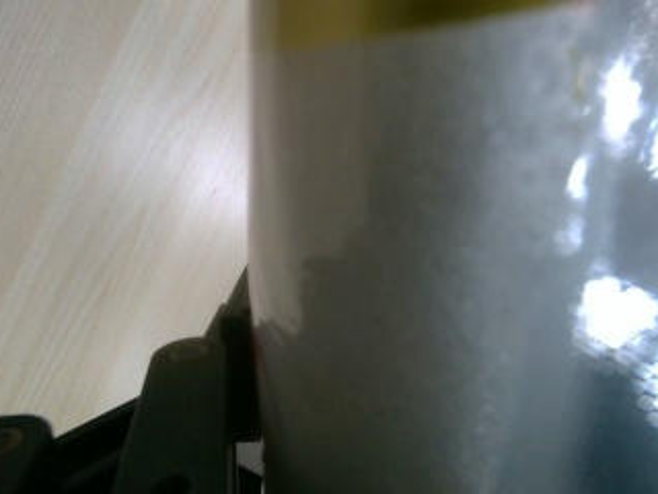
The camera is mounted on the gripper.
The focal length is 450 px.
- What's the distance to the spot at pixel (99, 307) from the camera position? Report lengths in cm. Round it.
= 26
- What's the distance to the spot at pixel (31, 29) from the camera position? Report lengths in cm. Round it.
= 16
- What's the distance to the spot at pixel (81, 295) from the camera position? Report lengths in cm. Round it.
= 24
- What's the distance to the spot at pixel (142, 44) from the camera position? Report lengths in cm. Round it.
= 21
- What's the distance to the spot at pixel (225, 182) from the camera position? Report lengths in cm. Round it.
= 33
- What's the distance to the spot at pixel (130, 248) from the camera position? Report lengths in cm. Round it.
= 26
